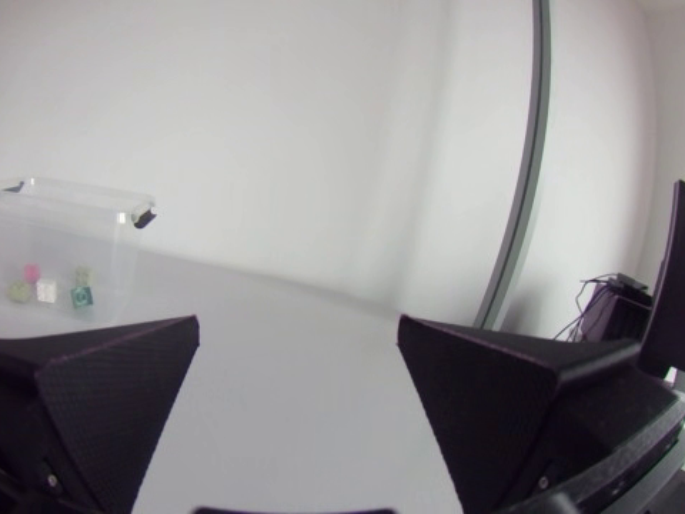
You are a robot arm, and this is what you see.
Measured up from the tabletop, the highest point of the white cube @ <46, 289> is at 2.1 in.
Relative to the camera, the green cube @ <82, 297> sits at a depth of 15.1 in.
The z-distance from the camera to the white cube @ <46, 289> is 14.4 in.
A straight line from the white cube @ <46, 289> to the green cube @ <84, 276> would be 3.2 in long.
